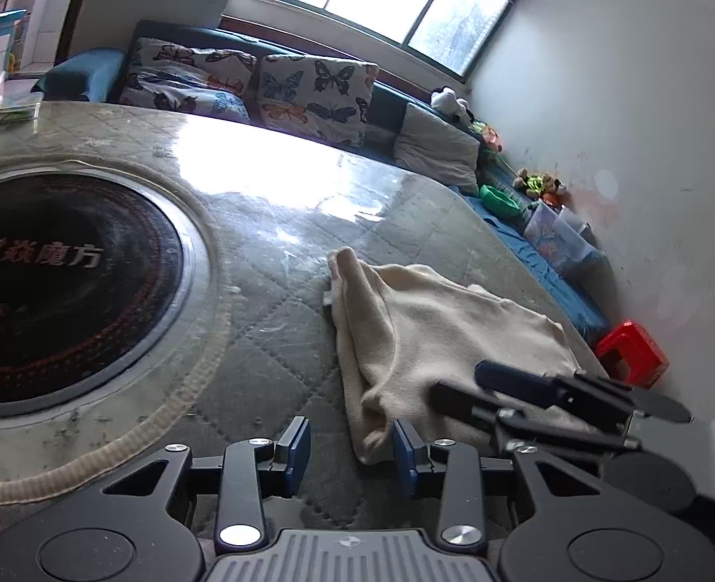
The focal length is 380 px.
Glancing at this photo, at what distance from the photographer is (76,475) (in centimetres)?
10.5

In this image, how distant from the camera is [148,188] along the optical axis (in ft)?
0.931

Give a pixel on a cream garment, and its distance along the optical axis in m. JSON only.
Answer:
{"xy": [431, 333], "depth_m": 0.249}

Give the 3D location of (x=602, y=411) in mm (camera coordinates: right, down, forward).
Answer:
(138, 63, 173)

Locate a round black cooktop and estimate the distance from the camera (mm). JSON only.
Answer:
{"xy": [43, 282], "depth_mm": 169}

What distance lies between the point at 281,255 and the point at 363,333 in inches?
4.09

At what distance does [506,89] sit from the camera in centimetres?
253.2

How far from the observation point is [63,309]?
16.4 centimetres

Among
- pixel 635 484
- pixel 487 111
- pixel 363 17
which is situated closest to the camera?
pixel 635 484

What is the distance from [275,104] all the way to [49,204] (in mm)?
1710

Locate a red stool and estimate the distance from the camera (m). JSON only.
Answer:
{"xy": [633, 353], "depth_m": 1.372}

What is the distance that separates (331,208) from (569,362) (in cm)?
28.6

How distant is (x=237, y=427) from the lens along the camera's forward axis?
160mm

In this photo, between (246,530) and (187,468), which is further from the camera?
(187,468)

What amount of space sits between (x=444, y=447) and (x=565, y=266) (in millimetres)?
2051

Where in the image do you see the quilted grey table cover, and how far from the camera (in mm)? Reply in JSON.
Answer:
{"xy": [268, 333], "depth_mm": 214}

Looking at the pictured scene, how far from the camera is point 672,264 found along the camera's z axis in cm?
148.5

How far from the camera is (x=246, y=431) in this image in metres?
0.161

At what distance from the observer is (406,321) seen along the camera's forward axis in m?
0.242

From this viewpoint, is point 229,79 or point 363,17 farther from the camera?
point 363,17

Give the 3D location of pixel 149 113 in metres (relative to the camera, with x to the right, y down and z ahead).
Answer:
(-0.275, -0.247, 0.417)
